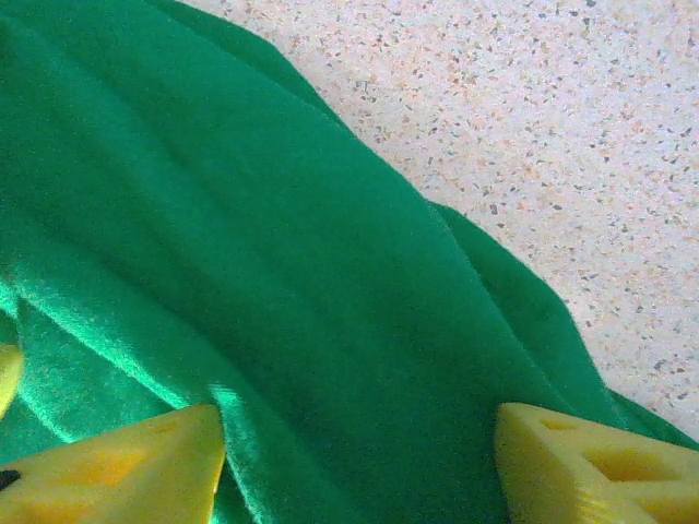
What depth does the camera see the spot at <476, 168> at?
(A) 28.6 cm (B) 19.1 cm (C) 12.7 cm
(B)
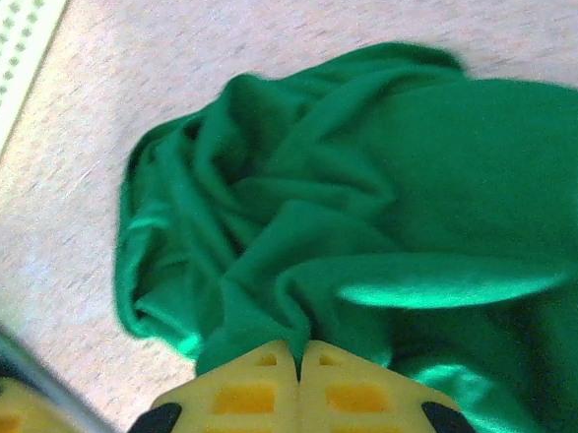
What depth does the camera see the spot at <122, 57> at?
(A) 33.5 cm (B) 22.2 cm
(A)
